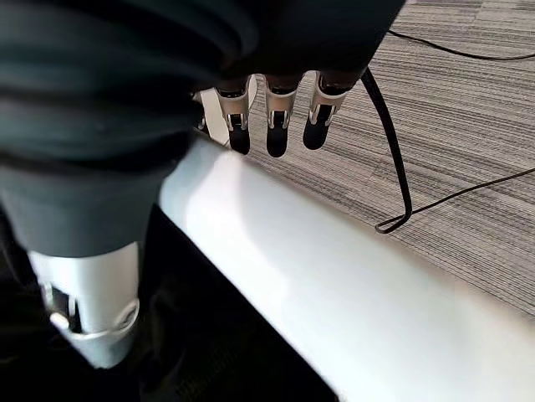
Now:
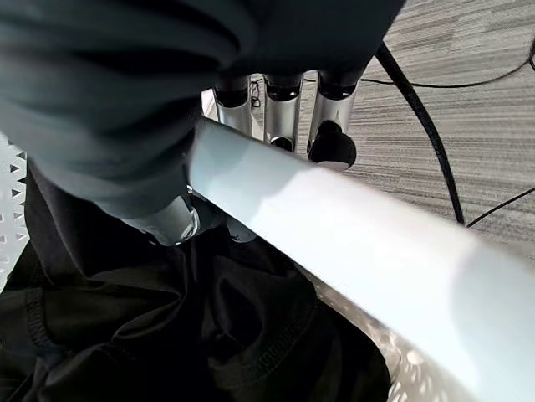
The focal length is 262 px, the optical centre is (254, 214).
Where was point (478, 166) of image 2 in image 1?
[481, 143]
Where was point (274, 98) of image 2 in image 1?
moved
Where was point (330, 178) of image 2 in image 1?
moved
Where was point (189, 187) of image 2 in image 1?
moved
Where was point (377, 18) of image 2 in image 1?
on the gripper
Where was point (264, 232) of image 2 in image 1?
moved
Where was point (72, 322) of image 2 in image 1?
out of view
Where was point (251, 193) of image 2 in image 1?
moved
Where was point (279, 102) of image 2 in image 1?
moved
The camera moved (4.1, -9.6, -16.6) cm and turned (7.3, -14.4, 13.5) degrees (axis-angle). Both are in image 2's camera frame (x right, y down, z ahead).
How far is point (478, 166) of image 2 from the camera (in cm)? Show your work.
Same point in image 1: (481, 143)
Lens distortion: small
Corrected for the turn = (481, 143) rotated by (-7.3, 14.4, -13.5) degrees = (586, 90)
Disparity in x = 586 - 478 = 108 px
Pixels from centre = 586 - 254 = 332 px
Depth = (focal length * move right - pixels from centre * move ahead) / disparity = (262 * 4.1 - 332 * (-16.6)) / 108 = (1074.2 - (-5511.2)) / 108 = 6585.4 / 108 = 61.0 cm
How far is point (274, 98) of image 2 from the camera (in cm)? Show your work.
Same point in image 1: it moved, so can't triangulate
Estimated depth: about 12.7 cm
